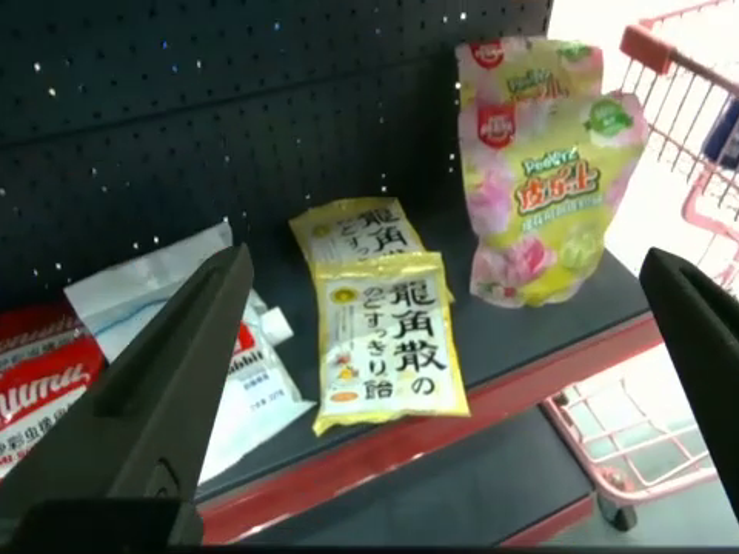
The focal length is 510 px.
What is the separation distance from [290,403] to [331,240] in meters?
0.204

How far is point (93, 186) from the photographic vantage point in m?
0.518

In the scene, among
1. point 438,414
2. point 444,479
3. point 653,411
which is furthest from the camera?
point 653,411

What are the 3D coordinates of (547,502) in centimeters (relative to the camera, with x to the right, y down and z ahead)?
(28.0, 35.4, 76.0)

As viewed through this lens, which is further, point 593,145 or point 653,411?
point 653,411

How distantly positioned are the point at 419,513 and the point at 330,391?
432 mm

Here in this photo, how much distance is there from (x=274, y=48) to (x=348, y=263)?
8.75 inches

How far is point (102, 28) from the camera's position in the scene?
0.440m

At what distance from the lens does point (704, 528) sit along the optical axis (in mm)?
827

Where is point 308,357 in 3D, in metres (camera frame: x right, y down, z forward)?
(-0.055, 0.077, 0.479)

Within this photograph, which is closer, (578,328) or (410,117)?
(578,328)

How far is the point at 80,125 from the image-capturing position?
1.576ft

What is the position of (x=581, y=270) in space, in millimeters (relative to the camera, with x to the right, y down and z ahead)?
(218, -7, 498)

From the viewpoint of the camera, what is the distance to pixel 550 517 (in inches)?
29.77

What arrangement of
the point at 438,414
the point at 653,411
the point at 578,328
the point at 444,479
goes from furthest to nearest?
the point at 653,411 > the point at 444,479 > the point at 578,328 > the point at 438,414

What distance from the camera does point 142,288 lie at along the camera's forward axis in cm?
48.7

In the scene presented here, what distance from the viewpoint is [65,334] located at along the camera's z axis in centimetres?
50.1

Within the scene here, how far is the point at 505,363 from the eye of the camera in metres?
0.472

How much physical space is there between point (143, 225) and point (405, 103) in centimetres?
31.6

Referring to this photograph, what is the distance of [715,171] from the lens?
1.526 ft

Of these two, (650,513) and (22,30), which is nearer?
(22,30)

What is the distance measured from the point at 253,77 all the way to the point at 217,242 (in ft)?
0.539

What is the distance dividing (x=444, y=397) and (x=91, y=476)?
1.237 ft
